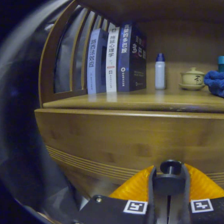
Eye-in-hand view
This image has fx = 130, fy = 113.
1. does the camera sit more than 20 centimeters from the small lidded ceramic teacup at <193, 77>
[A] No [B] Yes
B
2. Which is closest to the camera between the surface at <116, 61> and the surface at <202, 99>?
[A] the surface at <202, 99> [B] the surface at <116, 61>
A
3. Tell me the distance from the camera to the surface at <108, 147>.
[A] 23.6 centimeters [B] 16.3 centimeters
B
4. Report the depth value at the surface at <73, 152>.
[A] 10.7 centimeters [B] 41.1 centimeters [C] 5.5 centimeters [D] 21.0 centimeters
D
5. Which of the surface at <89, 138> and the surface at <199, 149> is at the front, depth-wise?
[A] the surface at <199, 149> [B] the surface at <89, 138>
A
